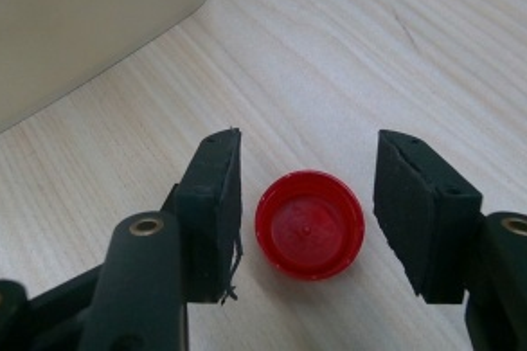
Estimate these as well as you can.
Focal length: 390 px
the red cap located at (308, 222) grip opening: 3.3cm
